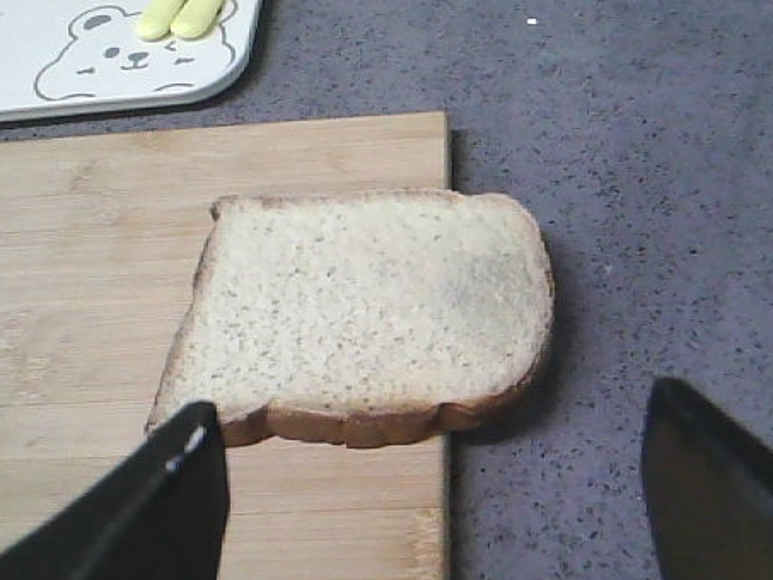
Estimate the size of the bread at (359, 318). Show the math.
True span ≈ 13.7 cm
Endpoints: (185, 318), (552, 318)
Span in pixels = 552 − 185 = 367 px
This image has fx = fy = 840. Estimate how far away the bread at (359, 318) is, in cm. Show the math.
Depth = focal length × true span ÷ span in pixels = 840 × 13.7 ÷ 367 = 31.4 cm
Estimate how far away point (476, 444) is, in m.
0.306
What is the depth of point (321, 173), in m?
0.390
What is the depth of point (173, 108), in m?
0.463
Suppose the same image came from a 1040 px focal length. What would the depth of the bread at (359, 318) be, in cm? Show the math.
Depth = focal length × true span ÷ span in pixels = 1040 × 13.7 ÷ 367 = 38.8 cm
